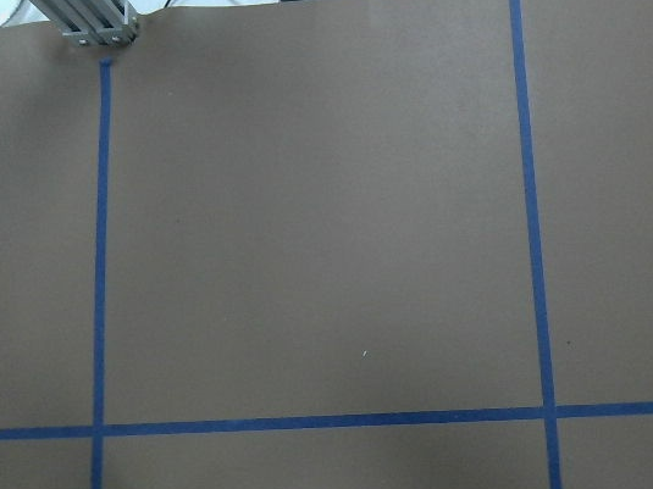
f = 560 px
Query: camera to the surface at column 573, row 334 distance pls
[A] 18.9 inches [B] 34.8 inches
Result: [A]
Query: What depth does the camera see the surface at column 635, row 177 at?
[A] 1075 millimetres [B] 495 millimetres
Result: [B]
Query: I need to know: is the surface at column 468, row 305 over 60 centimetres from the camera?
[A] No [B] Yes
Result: [A]
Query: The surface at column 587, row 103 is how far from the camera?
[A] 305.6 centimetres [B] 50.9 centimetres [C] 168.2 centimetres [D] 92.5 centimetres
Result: [B]
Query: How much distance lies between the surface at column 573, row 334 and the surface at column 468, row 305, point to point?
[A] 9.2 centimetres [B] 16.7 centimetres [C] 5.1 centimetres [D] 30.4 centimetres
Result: [A]
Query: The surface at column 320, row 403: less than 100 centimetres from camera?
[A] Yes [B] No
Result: [A]
